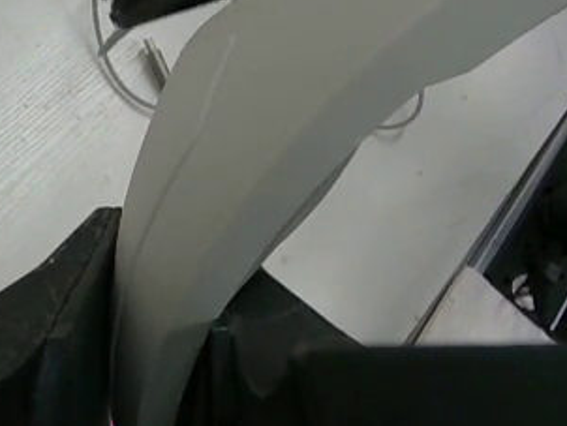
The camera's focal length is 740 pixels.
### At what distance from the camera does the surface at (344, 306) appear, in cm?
59.4 centimeters

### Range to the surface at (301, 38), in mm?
92 millimeters

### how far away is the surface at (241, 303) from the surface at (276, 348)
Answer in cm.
1.6 centimeters

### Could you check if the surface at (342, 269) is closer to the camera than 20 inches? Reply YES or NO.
NO

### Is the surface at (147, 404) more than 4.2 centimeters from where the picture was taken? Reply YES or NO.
YES

